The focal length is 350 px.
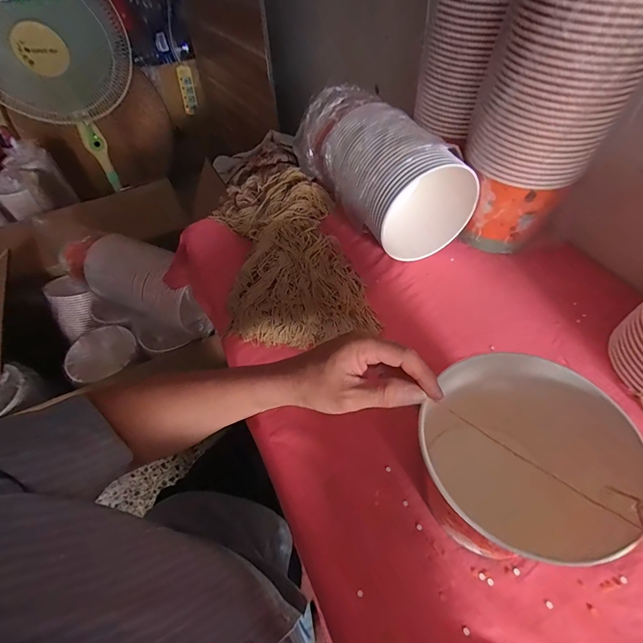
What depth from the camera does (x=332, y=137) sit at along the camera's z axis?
624mm

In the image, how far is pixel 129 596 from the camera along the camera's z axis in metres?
0.260

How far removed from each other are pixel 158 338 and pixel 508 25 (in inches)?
36.40

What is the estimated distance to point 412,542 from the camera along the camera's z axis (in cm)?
35.5

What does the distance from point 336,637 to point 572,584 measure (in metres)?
0.224

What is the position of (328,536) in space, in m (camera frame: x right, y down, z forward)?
(0.007, 0.225, 0.371)

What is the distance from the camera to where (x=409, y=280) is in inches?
22.69

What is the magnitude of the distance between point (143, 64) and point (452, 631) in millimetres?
2415

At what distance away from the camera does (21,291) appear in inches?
40.54

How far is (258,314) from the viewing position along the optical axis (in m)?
0.517

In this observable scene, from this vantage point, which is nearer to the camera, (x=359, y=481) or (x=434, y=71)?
(x=359, y=481)

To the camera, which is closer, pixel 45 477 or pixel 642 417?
pixel 45 477

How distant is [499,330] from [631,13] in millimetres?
362

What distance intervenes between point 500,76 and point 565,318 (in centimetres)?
34.5

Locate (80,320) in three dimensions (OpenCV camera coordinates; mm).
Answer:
(-697, -3, 1025)

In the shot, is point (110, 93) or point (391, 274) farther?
point (110, 93)

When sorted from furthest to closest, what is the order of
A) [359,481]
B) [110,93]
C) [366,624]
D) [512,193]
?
[110,93] → [512,193] → [359,481] → [366,624]

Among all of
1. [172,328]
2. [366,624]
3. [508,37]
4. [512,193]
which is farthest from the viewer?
[172,328]

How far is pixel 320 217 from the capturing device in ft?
2.094

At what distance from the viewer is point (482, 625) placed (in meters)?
0.313

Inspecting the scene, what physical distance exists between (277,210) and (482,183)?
32.9 centimetres

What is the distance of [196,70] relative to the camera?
6.170 feet

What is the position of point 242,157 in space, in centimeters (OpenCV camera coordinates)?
(-27.5, -57.1, 123.2)
